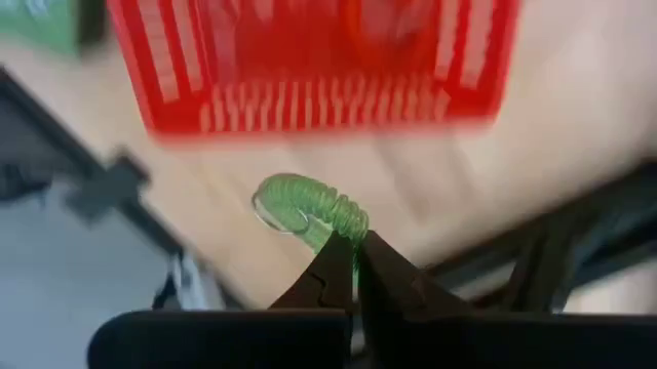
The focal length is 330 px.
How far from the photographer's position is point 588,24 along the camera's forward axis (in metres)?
0.182

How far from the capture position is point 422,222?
0.782 feet

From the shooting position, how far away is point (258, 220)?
0.764 feet

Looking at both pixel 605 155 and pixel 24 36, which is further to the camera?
pixel 605 155

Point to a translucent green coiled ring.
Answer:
(309, 209)

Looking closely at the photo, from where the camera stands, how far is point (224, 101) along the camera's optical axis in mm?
173

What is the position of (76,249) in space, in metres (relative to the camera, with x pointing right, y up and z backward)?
(-0.182, -0.046, -0.238)

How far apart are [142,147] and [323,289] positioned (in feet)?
0.614

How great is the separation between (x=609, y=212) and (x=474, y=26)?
0.554 feet

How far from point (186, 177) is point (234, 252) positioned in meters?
0.066

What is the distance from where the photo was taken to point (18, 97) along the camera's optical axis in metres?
0.188

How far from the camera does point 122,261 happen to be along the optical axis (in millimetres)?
244

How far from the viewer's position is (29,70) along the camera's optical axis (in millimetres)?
182

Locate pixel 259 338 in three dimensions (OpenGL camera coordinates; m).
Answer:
(-0.007, -0.016, -0.035)

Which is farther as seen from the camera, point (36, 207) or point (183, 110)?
point (36, 207)

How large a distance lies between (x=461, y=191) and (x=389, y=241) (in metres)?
0.062

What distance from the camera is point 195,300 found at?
0.239 metres

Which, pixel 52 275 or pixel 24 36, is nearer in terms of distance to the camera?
pixel 24 36
